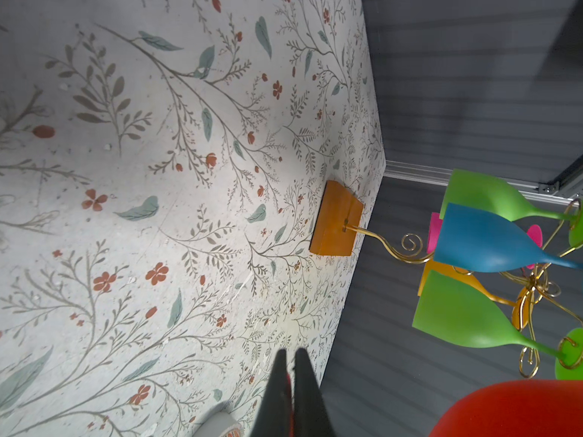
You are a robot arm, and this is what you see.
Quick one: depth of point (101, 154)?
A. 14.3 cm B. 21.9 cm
A.
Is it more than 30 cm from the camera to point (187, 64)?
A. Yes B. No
B.
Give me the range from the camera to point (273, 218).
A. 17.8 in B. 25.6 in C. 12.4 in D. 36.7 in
C.
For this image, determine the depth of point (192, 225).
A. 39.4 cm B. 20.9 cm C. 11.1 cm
B.
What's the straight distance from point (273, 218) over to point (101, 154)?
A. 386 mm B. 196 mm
B.
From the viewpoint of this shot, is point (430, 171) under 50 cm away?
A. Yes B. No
B.
